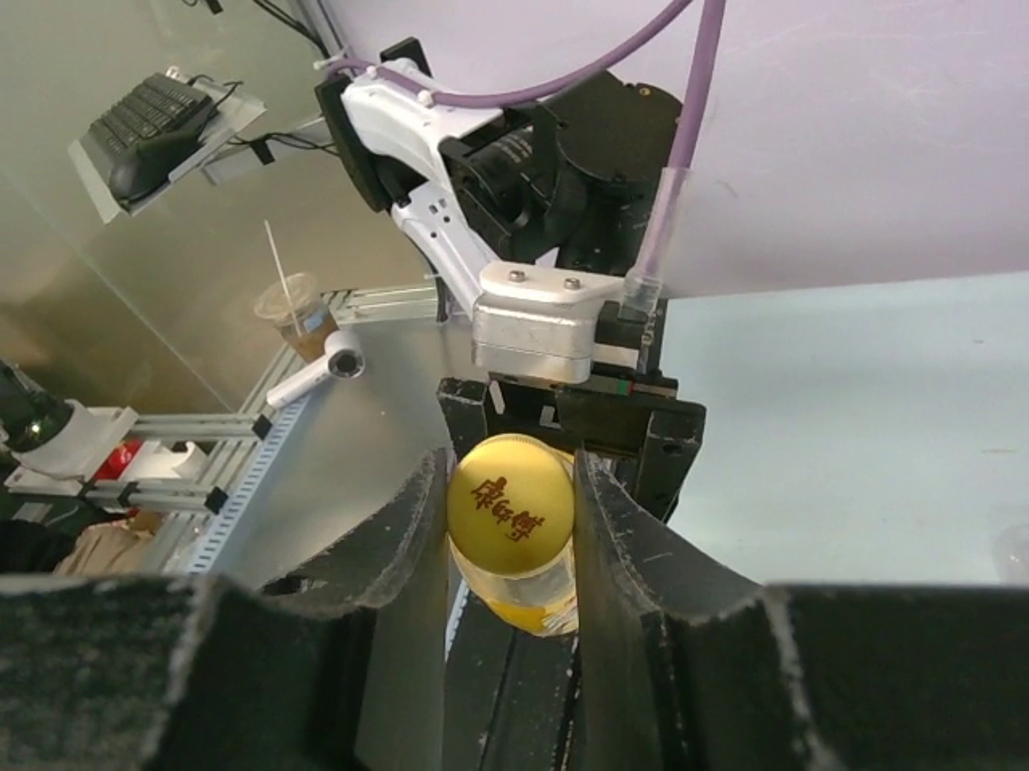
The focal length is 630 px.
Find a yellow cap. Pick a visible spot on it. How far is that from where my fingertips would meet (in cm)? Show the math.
Where the fingertips would meet: pixel (516, 460), depth ≈ 14.9 cm
Yellow cap: pixel (508, 497), depth ≈ 13.0 cm
Forward = object depth - fingertip depth = 13.0 - 14.9 = -1.9 cm
Right of the fingertips ≈ -0.1 cm
Down from the fingertips ≈ 0.5 cm
Distance = √(forward² + right² + down²) = √((-1.9)² + (-0.1)² + 0.5²) = 2.0 cm
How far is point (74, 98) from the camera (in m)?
1.07
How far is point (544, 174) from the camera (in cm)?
27.6
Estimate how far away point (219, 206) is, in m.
1.17
